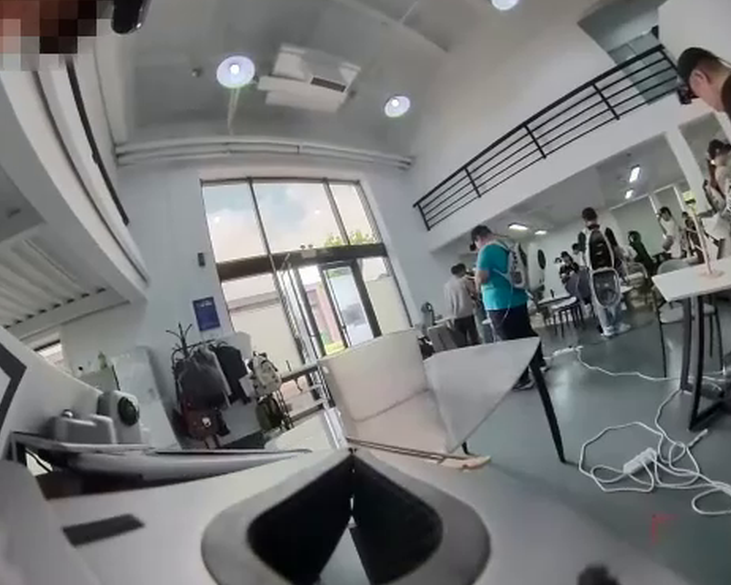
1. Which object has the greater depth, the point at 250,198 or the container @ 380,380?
The point at 250,198.
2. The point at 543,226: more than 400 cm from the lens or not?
Yes.
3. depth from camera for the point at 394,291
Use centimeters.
Approximately 508 cm.
